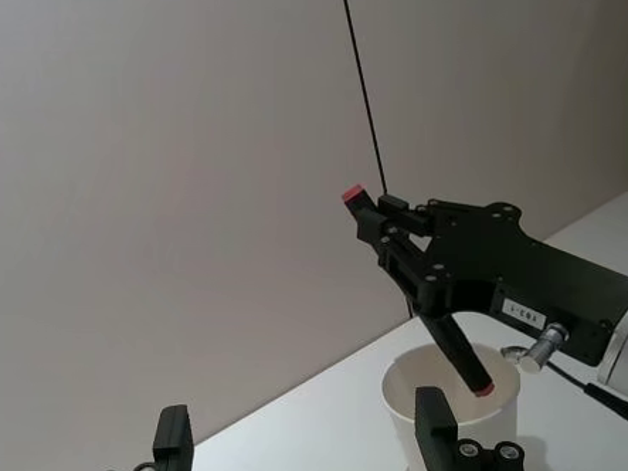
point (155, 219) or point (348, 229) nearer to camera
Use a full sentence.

Point (155, 219) and point (348, 229) differ in depth, and the closer of them is point (155, 219).

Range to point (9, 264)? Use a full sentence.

In this image, the depth of point (9, 264) is roughly 41.2 cm.

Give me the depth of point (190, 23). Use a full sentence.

In camera coordinates, point (190, 23) has a depth of 44.9 cm.

